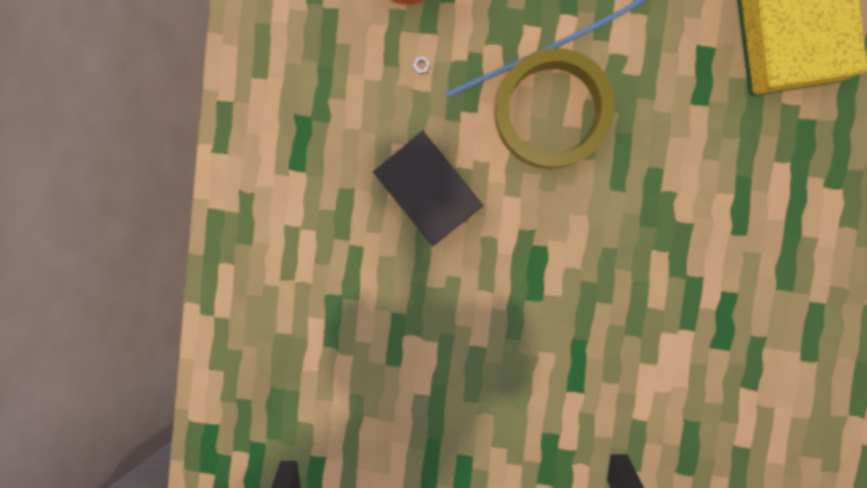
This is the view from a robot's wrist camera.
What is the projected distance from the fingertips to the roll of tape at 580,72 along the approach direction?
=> 339 mm
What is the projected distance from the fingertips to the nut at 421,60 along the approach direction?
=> 365 mm
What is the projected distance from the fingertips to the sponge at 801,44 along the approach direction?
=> 312 mm
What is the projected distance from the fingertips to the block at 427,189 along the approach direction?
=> 301 mm
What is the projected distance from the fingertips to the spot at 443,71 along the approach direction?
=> 365 mm
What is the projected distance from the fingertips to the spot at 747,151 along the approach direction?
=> 320 mm
